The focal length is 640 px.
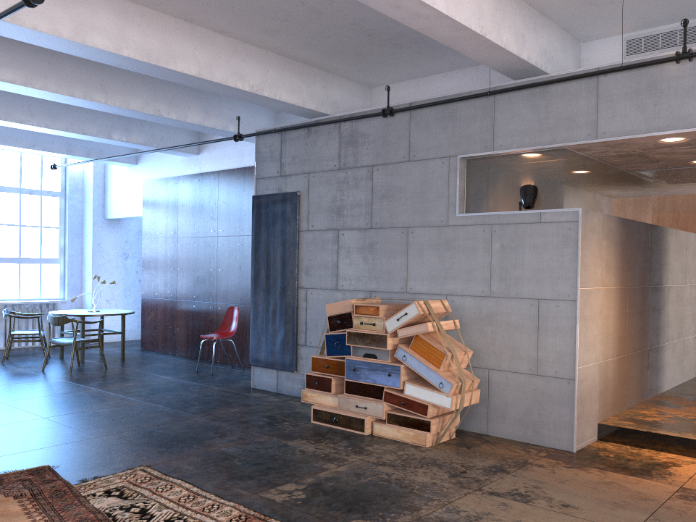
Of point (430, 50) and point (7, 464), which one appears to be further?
point (430, 50)

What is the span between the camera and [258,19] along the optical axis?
631cm

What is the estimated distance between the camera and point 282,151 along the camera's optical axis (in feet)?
26.7

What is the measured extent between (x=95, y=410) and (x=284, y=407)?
2.01 meters

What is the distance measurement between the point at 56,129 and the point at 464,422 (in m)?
7.00

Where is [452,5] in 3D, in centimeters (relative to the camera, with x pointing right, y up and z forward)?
(78, 191, 481)

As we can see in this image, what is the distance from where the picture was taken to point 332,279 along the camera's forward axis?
750cm

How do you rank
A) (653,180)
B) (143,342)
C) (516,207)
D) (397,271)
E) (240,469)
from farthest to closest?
(143,342) → (653,180) → (397,271) → (516,207) → (240,469)

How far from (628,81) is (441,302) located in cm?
250

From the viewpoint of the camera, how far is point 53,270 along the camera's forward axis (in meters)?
13.0

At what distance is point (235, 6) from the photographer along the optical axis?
6024 mm

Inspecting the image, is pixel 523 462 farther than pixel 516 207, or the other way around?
pixel 516 207

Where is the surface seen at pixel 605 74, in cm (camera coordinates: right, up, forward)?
(216, 157, 533)

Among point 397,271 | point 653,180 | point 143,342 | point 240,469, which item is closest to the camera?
point 240,469

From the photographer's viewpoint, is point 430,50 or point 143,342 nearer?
point 430,50

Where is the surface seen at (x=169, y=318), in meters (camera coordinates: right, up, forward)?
(-3.16, -1.03, 11.53)

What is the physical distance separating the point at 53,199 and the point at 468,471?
1085cm

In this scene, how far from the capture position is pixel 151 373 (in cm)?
942

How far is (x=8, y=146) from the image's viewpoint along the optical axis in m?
10.8

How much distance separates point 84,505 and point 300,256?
4.19 meters

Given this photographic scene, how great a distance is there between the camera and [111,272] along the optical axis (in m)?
13.3

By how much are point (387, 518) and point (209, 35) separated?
4.99m

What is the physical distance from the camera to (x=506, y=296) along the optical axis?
5982mm
